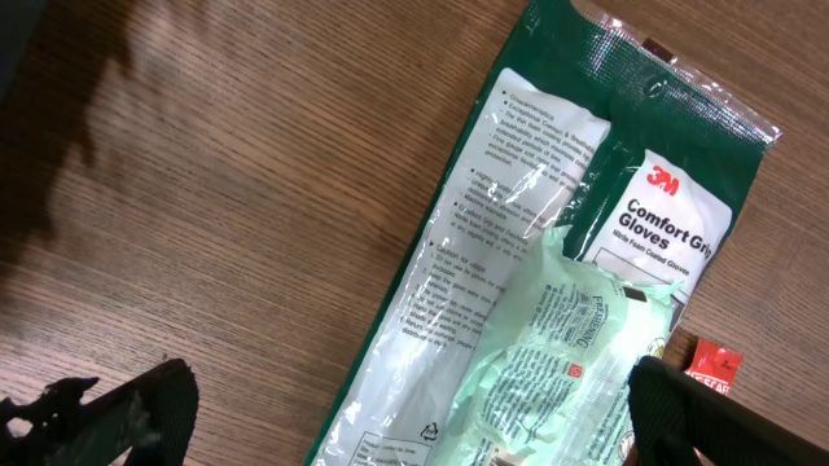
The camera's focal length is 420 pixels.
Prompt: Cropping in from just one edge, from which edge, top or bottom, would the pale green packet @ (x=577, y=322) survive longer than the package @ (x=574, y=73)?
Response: Top

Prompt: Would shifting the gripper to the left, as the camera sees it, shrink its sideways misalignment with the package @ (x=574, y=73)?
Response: No

